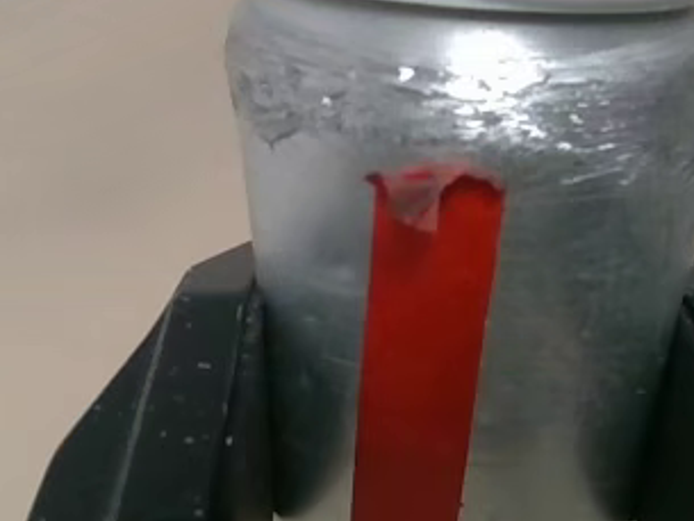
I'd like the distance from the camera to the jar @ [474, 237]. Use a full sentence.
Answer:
The depth of the jar @ [474, 237] is 6.5 cm.
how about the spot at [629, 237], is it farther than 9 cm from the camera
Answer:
No.
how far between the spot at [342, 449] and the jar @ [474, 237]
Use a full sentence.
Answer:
The segment joining the spot at [342, 449] and the jar @ [474, 237] has a length of 2.4 cm.
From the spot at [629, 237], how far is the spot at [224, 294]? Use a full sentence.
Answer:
The 3D distance between the spot at [629, 237] and the spot at [224, 294] comes to 3.5 cm.
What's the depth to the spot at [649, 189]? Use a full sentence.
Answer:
The depth at the spot at [649, 189] is 6.6 cm.
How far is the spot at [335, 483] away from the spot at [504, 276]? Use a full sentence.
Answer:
As the crow flies, the spot at [335, 483] to the spot at [504, 276] is 2.6 cm.
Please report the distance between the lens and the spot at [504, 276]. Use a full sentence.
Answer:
From the lens, the spot at [504, 276] is about 6.6 cm away.
